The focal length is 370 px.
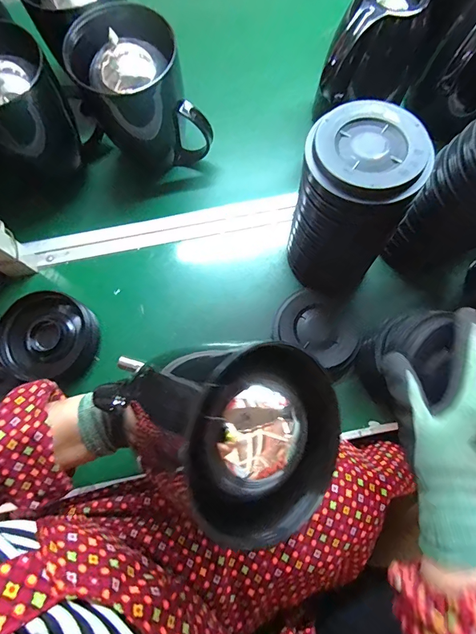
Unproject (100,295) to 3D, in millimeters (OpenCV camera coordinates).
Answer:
(-204, -33, 549)

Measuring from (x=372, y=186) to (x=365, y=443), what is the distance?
0.349 metres

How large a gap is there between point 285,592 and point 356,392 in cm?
25.4

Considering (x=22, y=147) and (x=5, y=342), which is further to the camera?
(x=22, y=147)

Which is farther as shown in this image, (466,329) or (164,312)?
(164,312)

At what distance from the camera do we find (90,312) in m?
0.536

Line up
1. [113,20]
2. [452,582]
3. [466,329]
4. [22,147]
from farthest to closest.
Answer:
[22,147] → [113,20] → [466,329] → [452,582]

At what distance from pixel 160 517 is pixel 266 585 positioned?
12.8cm

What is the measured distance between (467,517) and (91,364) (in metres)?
0.462

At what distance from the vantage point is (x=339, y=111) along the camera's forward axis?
0.371 meters

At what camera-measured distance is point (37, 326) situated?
51.4 cm

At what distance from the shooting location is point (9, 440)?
0.334m

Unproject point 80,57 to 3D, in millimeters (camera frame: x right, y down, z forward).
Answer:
(-198, -328, 467)

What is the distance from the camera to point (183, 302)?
55.7cm

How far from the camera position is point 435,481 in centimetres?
29.9

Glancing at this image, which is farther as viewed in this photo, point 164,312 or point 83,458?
point 164,312

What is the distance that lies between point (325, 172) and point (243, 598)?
0.438 meters

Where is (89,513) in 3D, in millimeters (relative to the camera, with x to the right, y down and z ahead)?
(-156, 208, 388)

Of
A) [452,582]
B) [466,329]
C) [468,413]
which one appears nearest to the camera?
[452,582]

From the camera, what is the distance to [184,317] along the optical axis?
0.554m

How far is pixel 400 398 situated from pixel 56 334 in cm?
44.6

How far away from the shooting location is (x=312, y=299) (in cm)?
51.9

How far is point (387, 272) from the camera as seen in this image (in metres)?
0.527
